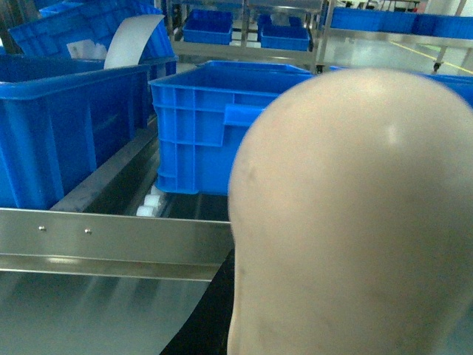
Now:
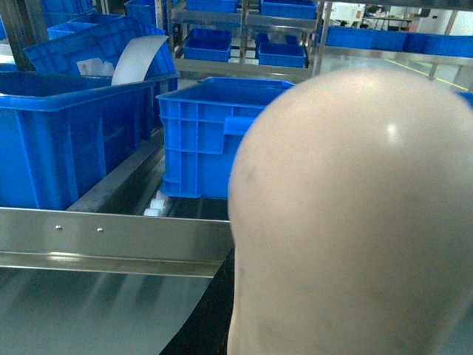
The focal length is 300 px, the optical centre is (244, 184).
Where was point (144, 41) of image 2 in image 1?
[138, 21]
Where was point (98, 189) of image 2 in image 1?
[87, 185]
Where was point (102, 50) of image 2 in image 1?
[93, 31]
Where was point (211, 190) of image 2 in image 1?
[210, 185]
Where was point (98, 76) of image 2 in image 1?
[90, 59]
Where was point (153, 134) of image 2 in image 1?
[149, 123]
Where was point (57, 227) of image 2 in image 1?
[40, 228]
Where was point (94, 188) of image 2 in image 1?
[83, 184]
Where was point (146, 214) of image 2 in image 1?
[139, 212]
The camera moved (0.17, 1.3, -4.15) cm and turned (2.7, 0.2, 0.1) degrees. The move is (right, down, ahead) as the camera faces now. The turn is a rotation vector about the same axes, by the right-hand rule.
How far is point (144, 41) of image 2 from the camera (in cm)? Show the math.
In image 1: (138, 21)
Lens distortion: small
Corrected for the turn = (138, 21) rotated by (-2.7, -0.2, -0.1) degrees = (139, 39)
Disparity in x = 139 - 144 = -5 px, too small to triangulate
Estimated depth ≈ 80.0 cm
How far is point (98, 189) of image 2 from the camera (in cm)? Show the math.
In image 1: (87, 185)
Lens distortion: small
Corrected for the turn = (87, 185) rotated by (-2.7, -0.2, -0.1) degrees = (85, 199)
Disparity in x = 85 - 98 = -13 px
Pixels from centre = 85 - 244 = -159 px
Depth = (focal length · move right - pixels from centre · move ahead) / disparity = (300 · 0.17 - (-159) · (-4.15)) / (-13) = (51 - 659.85) / (-13) = -608.85 / (-13) = 46.8 cm
